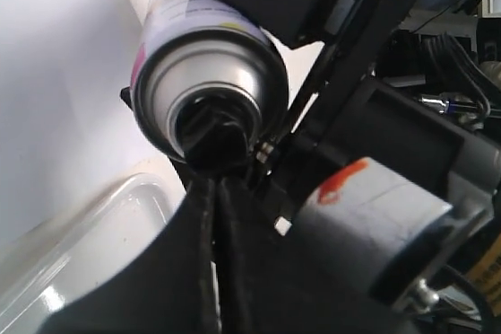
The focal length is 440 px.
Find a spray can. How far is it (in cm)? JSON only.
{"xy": [209, 80], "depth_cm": 13.4}
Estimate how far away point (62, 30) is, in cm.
24.3
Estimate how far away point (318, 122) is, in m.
0.145
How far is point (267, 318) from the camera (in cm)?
5.5
